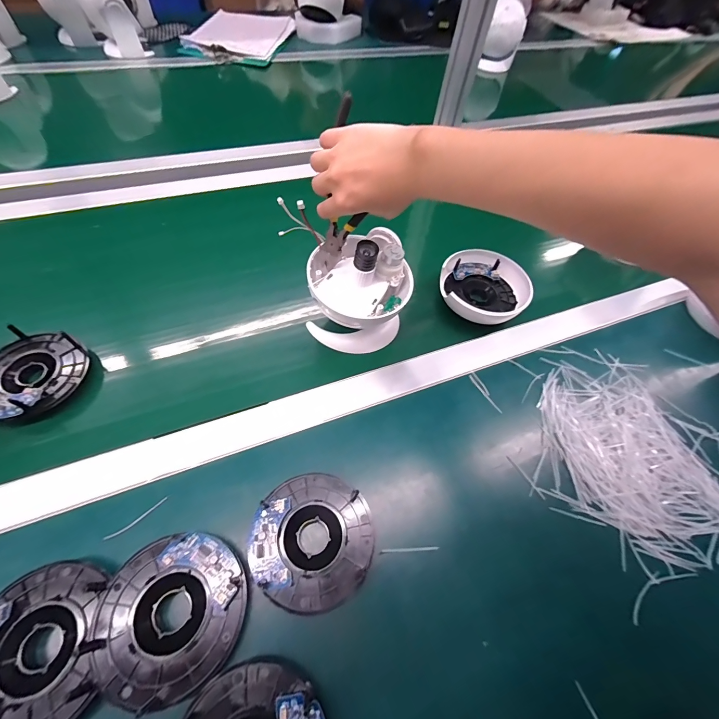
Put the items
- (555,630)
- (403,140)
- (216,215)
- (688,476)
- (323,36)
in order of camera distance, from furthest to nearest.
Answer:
(323,36) > (216,215) > (688,476) > (555,630) > (403,140)

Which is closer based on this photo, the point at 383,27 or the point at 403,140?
the point at 403,140

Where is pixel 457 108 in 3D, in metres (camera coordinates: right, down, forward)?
(0.185, -0.476, 0.624)

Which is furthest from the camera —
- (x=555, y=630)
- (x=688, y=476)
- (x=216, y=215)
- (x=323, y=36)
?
(x=323, y=36)

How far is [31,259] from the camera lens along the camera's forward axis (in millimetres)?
491

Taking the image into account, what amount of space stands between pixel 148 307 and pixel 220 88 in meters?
0.727

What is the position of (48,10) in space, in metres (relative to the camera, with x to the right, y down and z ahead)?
(-0.710, -0.796, 0.751)

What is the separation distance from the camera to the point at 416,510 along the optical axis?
31.2 centimetres

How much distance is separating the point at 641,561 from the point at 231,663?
363 mm

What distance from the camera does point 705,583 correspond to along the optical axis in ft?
1.013

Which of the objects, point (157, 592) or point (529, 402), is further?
point (529, 402)

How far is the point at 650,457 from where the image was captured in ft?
1.161

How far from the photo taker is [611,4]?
1.226 meters

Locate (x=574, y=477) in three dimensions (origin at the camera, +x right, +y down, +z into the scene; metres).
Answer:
(0.223, 0.123, 0.342)

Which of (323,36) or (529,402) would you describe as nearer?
(529,402)

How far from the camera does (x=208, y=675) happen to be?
23.1 cm

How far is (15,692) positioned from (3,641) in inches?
1.31

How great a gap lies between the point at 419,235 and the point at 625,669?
0.822m

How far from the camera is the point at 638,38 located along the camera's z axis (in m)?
1.141

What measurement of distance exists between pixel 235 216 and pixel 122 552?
461 mm

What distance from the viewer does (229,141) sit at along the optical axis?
991 millimetres

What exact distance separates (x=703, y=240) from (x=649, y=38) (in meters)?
1.687

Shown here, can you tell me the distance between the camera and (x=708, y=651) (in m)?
0.270
